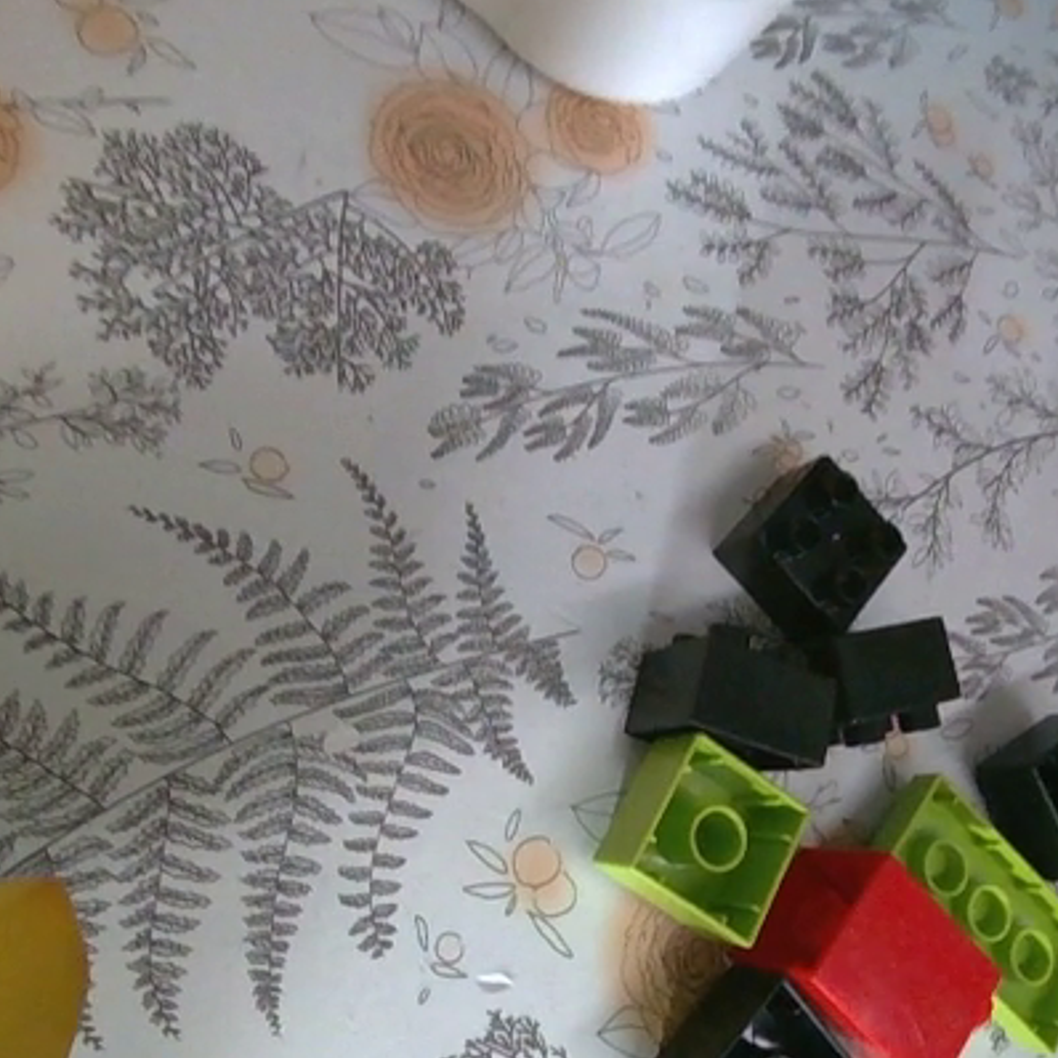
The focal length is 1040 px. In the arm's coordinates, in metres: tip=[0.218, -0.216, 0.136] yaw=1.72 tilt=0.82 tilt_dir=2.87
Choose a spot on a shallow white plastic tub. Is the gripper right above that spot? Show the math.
Shallow white plastic tub: at (615, 3)
Spot straight below the gripper: (339, 883)
Gap right in the picture ~ 0.040 m
Gap up in the picture ~ 0.180 m
Picture right, in the arm's axes = (cos(yaw), sin(yaw)) = (cos(1.72), sin(1.72)) = (-0.149, 0.989)
Picture up, in the arm's axes = (-sin(yaw), cos(yaw)) = (-0.989, -0.149)
Move = gap right * picture right + gap up * picture up = 0.040 * (-0.149, 0.989) + 0.180 * (-0.989, -0.149) = (-0.184, 0.013) m
Goal = tip + move = (0.218, -0.216) + (-0.184, 0.013) = (0.034, -0.203) m
Distance to move = sqrt((-0.184)**2 + 0.013**2) = 0.184 m
Lined up (within 0.02 m)? 0.184 >= 0.02, so no
